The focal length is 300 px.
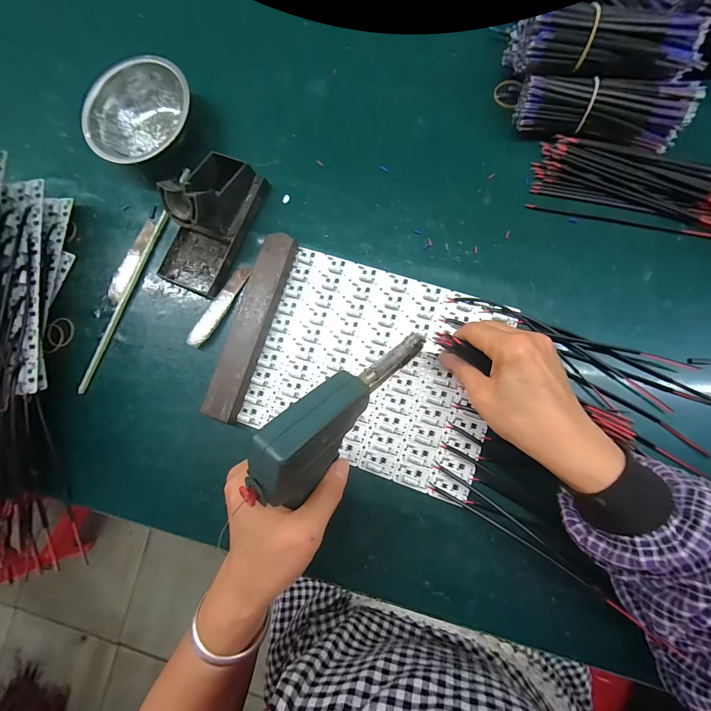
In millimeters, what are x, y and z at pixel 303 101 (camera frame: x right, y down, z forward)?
(-63, -306, 365)

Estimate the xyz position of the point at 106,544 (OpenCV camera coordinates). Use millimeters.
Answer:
(-807, 613, 984)

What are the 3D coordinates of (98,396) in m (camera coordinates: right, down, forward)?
(-0.288, 0.046, 0.339)

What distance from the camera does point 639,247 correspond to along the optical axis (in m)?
0.300

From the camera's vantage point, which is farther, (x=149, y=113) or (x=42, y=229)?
(x=149, y=113)

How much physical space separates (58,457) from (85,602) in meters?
1.083

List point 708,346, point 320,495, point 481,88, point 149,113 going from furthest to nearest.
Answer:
point 149,113, point 481,88, point 708,346, point 320,495

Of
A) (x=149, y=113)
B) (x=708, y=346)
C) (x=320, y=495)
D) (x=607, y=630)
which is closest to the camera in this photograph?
(x=320, y=495)

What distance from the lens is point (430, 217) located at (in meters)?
0.328

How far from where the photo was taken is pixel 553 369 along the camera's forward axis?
212 millimetres

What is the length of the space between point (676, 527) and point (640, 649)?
0.445 ft

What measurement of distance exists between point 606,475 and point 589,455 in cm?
1.6

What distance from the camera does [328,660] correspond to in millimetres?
231

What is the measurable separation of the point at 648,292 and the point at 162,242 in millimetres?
523

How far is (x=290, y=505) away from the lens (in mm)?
204

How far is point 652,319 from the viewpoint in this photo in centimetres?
29.0

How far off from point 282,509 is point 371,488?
114 millimetres

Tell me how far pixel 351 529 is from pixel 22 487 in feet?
1.081

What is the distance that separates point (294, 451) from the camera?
165 millimetres

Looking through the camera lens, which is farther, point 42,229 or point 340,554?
point 42,229

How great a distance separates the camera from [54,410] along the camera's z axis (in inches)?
12.74

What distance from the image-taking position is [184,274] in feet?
1.116

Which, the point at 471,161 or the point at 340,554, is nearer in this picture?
the point at 340,554
